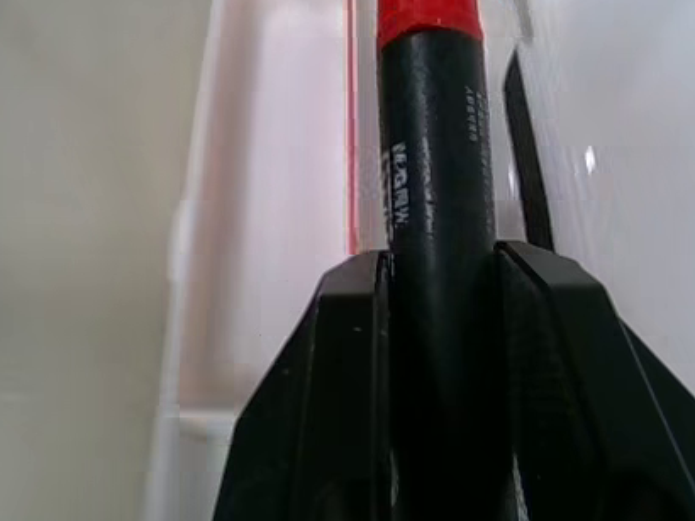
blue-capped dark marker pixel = not in the image
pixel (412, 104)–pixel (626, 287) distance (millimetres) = 94
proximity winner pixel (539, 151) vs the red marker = red marker
